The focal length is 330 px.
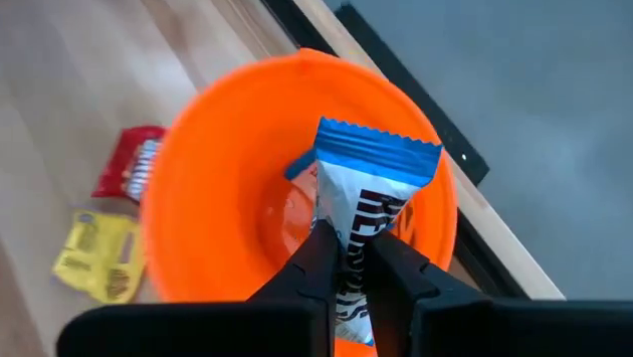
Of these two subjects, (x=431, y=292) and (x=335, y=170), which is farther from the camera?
(x=335, y=170)

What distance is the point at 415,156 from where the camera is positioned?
0.265 feet

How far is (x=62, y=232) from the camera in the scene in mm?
289

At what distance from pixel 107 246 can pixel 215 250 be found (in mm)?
136

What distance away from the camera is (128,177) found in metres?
0.275

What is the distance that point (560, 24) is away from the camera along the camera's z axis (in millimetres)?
1115

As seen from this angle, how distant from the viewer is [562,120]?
3.468 ft

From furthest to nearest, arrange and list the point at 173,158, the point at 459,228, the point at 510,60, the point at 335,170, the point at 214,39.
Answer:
the point at 510,60, the point at 214,39, the point at 459,228, the point at 173,158, the point at 335,170

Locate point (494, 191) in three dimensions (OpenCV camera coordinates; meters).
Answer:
(0.580, 0.042, 1.043)

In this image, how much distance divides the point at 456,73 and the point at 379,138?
1.211m

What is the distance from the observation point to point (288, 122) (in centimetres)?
20.6

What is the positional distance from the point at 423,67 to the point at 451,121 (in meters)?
0.221

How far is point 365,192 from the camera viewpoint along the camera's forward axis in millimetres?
83

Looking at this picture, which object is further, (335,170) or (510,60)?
(510,60)

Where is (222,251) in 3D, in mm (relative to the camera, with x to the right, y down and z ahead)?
(-58, 45, 202)

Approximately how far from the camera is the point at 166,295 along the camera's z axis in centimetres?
14.8

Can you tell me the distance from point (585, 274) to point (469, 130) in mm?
556

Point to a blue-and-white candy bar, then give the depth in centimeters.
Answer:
(372,194), 8.3 centimeters
